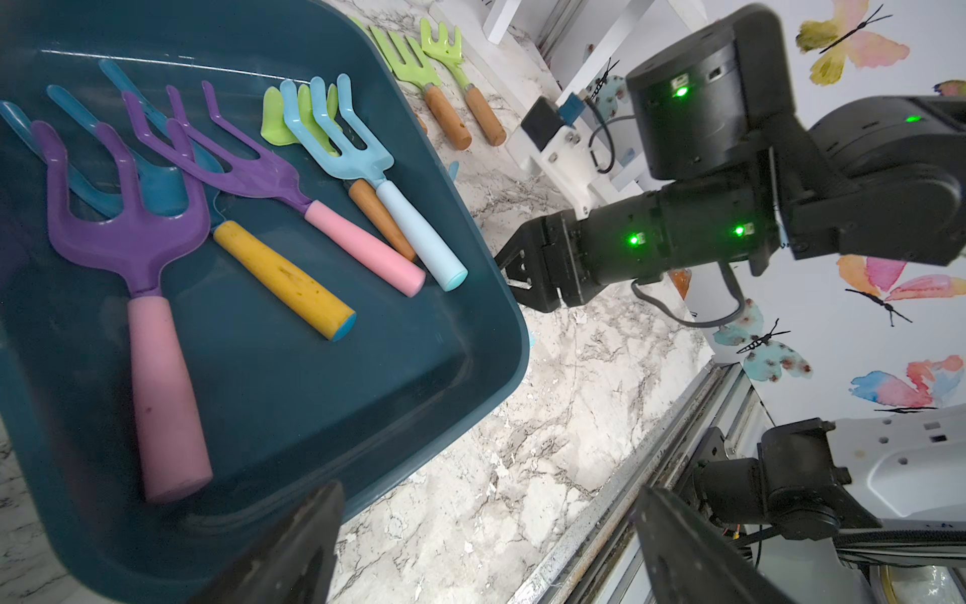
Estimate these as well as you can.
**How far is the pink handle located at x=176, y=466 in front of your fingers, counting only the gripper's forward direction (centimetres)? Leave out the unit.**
5.2

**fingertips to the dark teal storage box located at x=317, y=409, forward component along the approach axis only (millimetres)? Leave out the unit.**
112

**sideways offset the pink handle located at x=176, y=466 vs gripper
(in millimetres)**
left by 152

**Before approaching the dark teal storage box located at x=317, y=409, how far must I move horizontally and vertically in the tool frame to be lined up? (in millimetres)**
left by 115 / down by 72

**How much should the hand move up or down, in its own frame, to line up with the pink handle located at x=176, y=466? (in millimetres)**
down by 51

